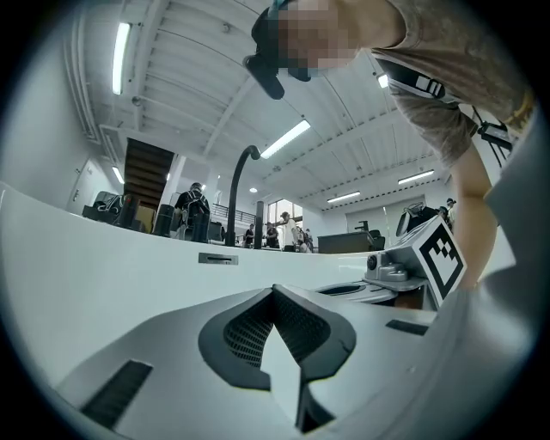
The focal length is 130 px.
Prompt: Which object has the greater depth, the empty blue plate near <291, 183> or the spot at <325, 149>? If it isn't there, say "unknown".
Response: unknown

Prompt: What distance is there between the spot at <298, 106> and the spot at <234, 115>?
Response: around 3.8 ft

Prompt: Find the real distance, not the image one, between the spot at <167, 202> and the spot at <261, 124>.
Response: around 8.5 ft

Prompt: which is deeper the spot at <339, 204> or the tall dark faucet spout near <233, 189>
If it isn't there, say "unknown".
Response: the spot at <339, 204>

